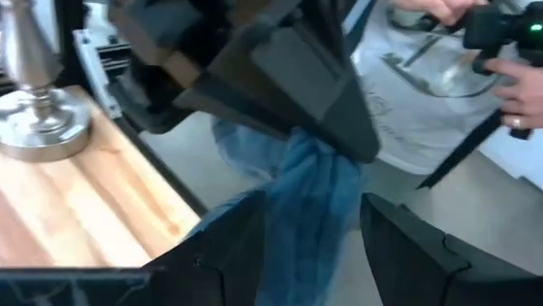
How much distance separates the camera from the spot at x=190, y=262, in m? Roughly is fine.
about 0.06m
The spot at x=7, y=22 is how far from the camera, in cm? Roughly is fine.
about 38cm
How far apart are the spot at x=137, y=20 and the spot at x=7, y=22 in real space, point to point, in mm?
about 396mm
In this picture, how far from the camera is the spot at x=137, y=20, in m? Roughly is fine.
about 0.10m
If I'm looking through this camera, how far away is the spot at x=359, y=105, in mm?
about 122mm
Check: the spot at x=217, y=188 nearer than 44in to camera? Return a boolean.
false
